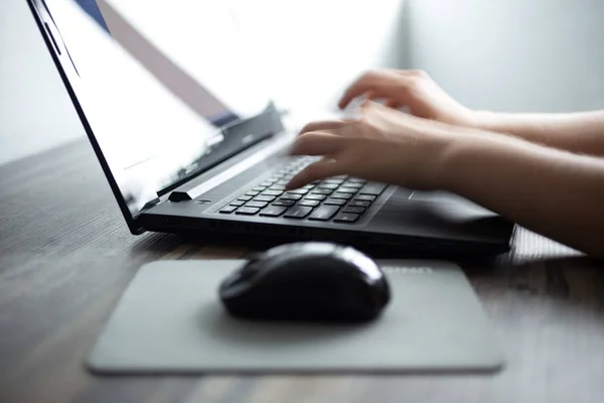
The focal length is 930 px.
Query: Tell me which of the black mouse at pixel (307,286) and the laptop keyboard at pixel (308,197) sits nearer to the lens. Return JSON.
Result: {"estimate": "black mouse"}
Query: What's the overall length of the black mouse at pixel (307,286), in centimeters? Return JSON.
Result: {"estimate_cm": 9.6}
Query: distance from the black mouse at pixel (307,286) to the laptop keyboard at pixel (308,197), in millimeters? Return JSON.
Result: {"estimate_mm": 179}
